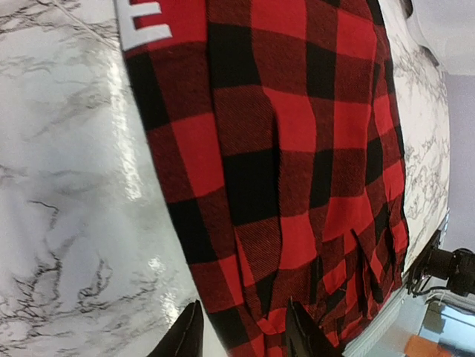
(1) After spinning the image half a turn, is the white label @ (132, 37) on the left-hand side?
Solution: No
(2) To slip past the white label @ (132, 37) without contact, should the gripper travel along the left or right part of the frame?
Solution: Right
